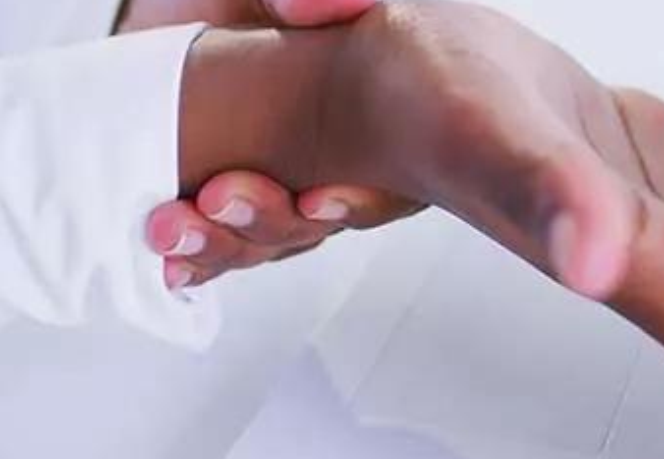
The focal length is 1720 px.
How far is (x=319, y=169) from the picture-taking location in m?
0.49

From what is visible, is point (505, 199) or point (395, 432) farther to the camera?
point (395, 432)

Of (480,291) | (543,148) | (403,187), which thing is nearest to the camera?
(543,148)

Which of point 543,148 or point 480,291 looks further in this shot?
point 480,291

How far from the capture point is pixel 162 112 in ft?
1.57

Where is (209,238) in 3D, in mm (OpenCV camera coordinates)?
(-34, 2, 485)

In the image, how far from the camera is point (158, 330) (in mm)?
501

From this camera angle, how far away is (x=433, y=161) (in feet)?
1.42

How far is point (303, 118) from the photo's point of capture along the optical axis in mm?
492

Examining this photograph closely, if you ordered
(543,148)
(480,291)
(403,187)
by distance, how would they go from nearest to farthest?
(543,148) → (403,187) → (480,291)

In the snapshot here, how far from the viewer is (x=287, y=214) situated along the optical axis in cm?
49

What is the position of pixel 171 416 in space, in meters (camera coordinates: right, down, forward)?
(-0.05, 0.05, 0.51)

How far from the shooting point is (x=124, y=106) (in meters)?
0.48

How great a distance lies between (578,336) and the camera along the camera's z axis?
52cm

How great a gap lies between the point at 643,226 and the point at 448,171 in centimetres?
5

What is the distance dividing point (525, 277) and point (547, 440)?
0.29 feet

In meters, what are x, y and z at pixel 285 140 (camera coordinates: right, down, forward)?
(-0.01, -0.03, 0.49)

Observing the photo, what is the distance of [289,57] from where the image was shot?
1.64 feet

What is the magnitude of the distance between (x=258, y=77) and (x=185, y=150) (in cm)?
3

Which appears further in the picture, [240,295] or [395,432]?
[240,295]

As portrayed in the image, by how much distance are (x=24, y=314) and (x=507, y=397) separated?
15 centimetres

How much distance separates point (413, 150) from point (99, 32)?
0.25m

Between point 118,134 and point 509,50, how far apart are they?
0.36ft
